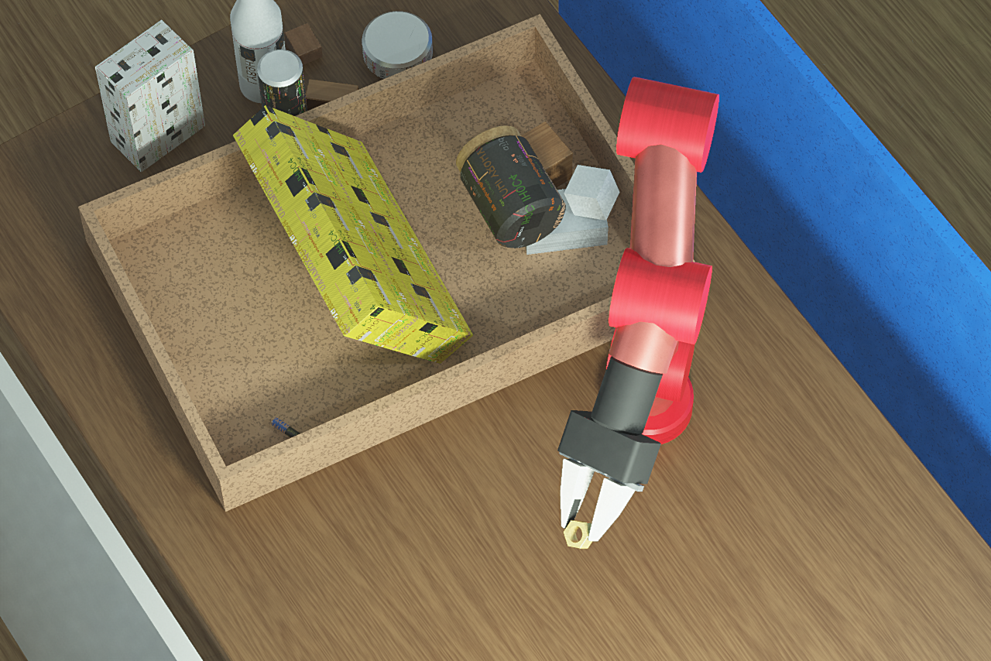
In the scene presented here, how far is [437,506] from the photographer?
354.1cm

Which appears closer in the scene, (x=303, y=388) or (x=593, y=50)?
(x=303, y=388)

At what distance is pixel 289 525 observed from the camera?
11.583 feet

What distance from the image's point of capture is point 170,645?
2952 mm

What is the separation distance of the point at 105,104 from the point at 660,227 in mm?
905

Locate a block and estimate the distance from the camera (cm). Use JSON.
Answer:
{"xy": [303, 43], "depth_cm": 382.9}

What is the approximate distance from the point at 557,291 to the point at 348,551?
40.8 cm

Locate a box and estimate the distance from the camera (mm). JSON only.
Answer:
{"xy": [151, 95], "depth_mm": 3663}

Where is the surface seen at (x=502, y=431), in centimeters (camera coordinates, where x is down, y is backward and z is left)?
(11.5, -358.7, -0.8)

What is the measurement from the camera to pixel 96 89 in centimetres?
469.5

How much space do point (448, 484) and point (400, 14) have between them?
0.626m

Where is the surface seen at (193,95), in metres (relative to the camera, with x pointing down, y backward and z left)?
(-0.277, -3.729, 0.357)

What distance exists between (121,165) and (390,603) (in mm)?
665

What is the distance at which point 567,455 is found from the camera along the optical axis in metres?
3.117

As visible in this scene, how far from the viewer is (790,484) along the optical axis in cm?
355.1

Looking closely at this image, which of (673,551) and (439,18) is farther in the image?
(439,18)

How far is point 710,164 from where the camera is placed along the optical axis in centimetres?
410.8

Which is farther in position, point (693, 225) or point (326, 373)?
point (326, 373)

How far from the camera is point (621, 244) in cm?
370.7
